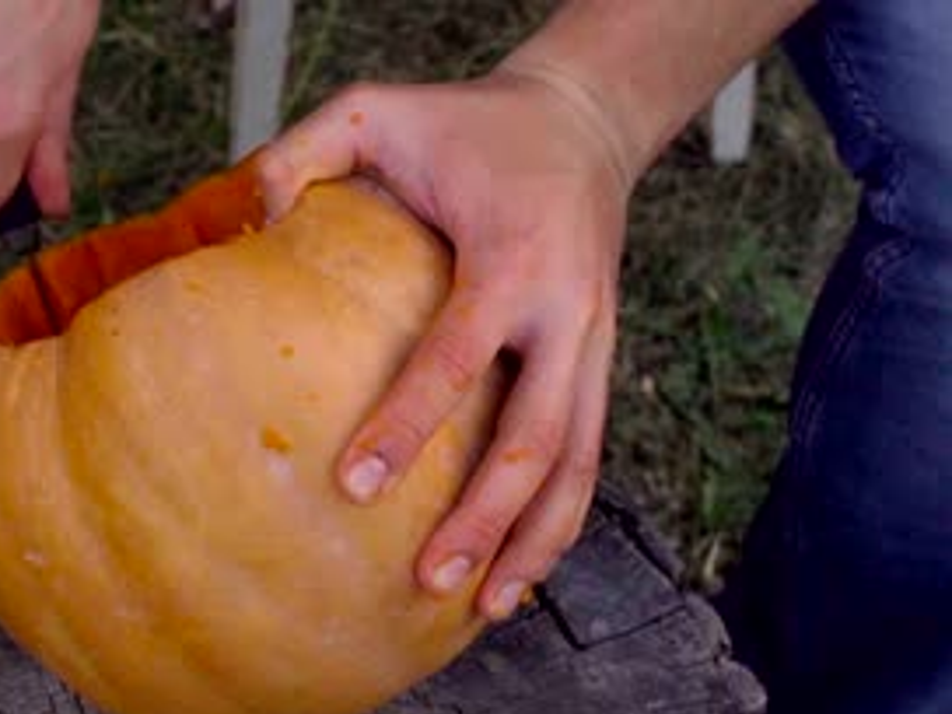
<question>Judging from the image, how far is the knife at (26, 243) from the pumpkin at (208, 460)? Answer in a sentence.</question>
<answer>In the real scene, the knife at (26, 243) and the pumpkin at (208, 460) are separated by 17.7cm, point to point.</answer>
